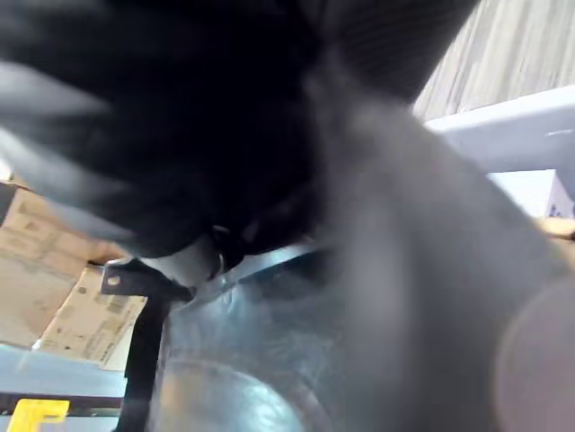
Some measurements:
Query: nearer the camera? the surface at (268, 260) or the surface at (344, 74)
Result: Looks like the surface at (344, 74).
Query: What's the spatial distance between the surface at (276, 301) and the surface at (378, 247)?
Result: Around 38 millimeters, point to point.
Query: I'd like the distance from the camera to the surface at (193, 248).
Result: About 87 millimeters from the camera.
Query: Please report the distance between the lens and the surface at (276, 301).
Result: Around 96 millimeters.
